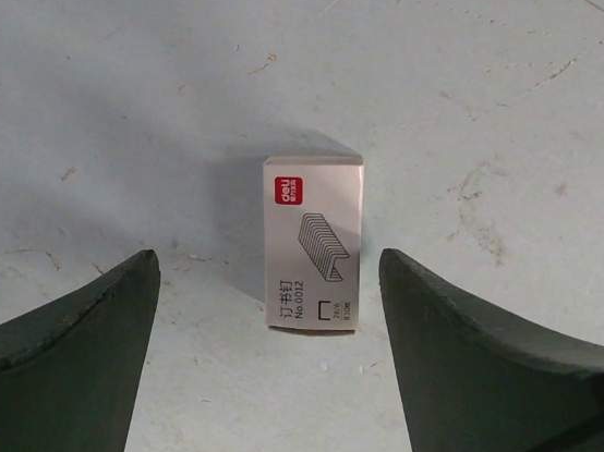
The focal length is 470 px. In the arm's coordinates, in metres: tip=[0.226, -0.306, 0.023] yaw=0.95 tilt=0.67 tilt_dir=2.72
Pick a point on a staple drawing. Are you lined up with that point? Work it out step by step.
Staple drawing: pixel (314, 243)
Spot straight below the gripper: (268, 258)
Error right in the picture ≈ 0.015 m
Error up in the picture ≈ 0.007 m
Picture right, in the arm's axes = (cos(yaw), sin(yaw)) = (cos(0.95), sin(0.95)) = (0.582, 0.813)
Picture up, in the arm's axes = (-sin(yaw), cos(yaw)) = (-0.813, 0.582)
Move = error right * picture right + error up * picture up = 0.015 * (0.582, 0.813) + 0.007 * (-0.813, 0.582) = (0.003, 0.016) m
New position = tip + move = (0.226, -0.306) + (0.003, 0.016) = (0.229, -0.290) m
Distance to move = sqrt(0.003^2 + 0.016^2) = 0.016 m
Lined up (within 0.02 m)? 0.016 < 0.02, so yes
